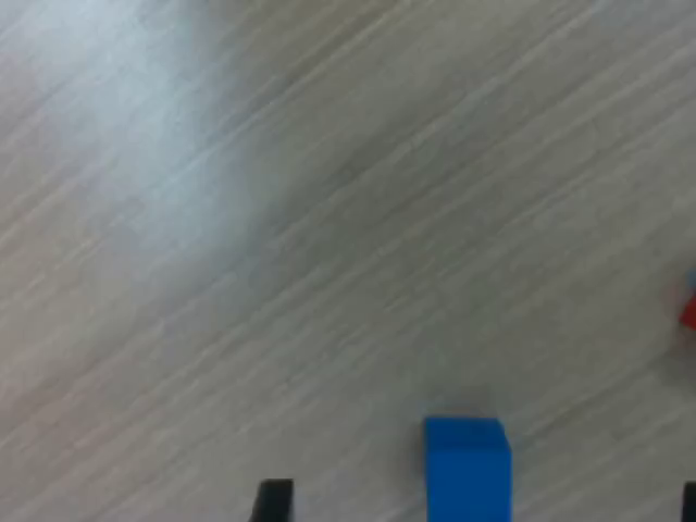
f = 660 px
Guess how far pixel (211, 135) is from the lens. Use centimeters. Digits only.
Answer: 22.5
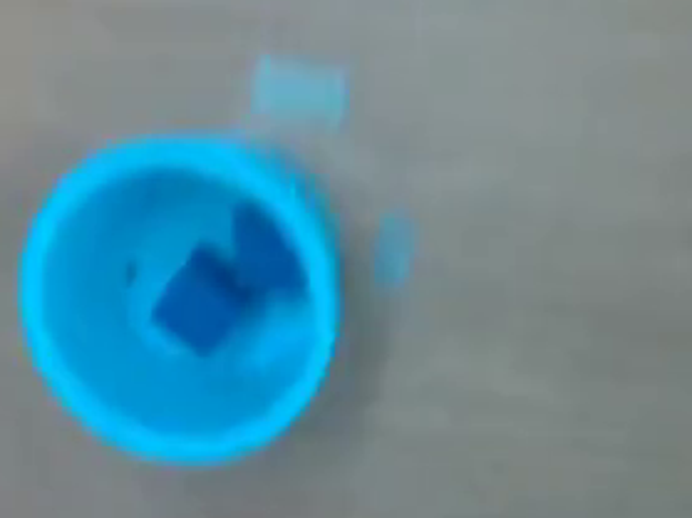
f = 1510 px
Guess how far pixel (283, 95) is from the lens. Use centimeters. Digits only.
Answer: 52.4
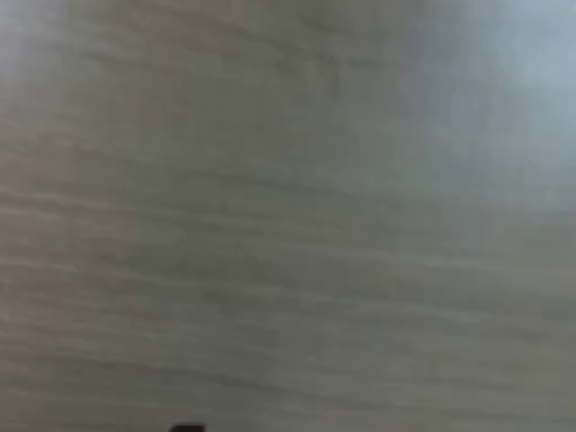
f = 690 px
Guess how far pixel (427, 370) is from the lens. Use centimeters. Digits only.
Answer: 25.8
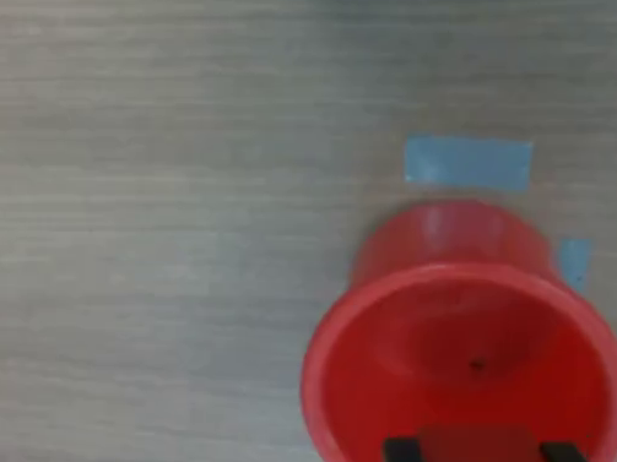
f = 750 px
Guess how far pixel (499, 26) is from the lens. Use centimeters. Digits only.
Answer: 24.7
